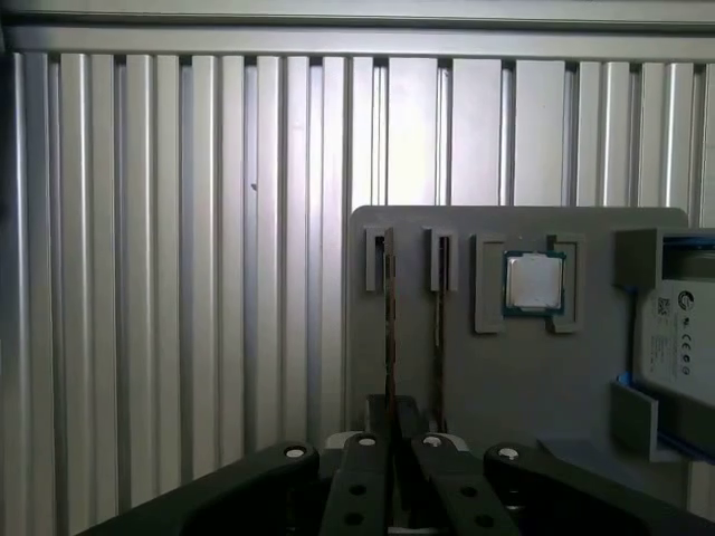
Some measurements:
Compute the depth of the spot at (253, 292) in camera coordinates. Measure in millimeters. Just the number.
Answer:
273
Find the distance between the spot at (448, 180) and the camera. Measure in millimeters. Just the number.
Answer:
271
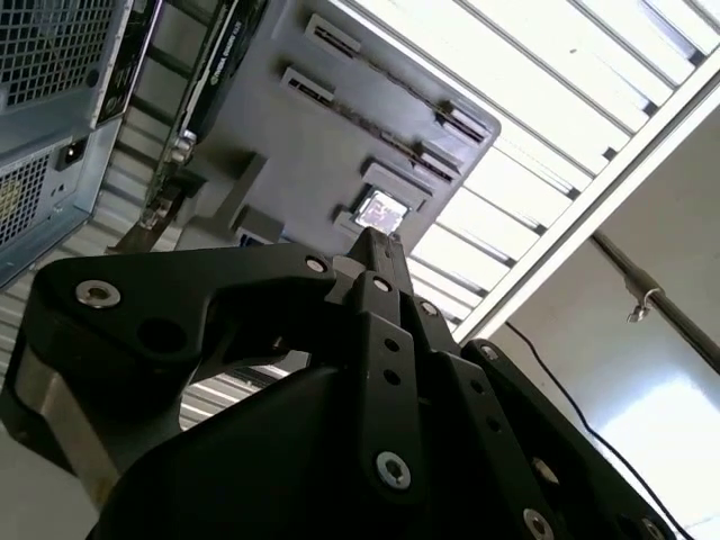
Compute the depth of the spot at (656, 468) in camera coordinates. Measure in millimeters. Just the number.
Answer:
1938
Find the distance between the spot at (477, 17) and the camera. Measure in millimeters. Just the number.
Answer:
300
